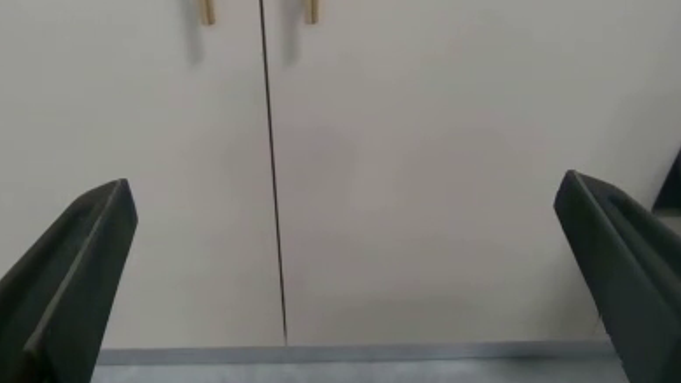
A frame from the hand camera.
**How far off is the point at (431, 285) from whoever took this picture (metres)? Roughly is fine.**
It's about 0.66 m away.

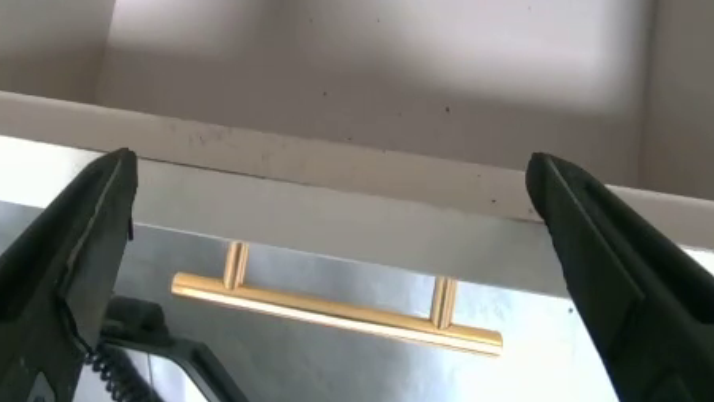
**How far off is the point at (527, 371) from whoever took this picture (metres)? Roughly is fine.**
It's about 0.65 m away.

